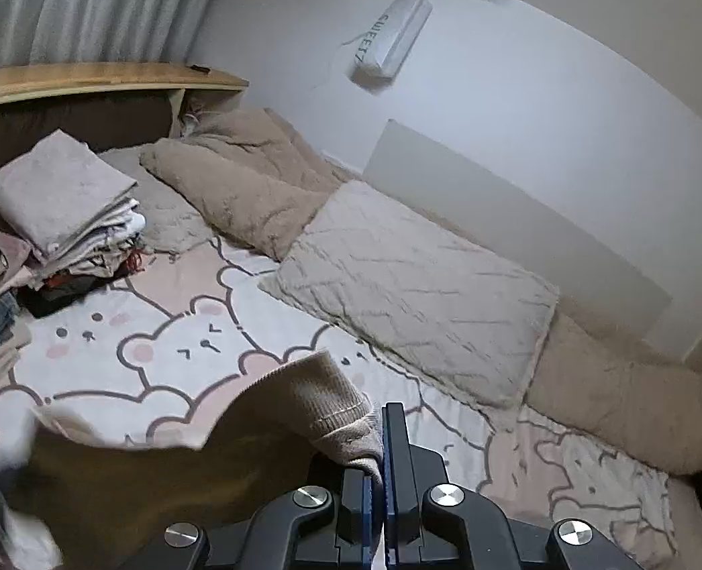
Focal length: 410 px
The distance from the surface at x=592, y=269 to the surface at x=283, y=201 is 100.7 cm.
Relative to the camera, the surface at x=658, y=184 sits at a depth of 104.7 cm.
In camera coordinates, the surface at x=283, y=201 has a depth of 104.4 cm.
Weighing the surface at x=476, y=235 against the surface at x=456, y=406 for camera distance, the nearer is the surface at x=456, y=406.
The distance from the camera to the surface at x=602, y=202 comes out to 114.1 cm.
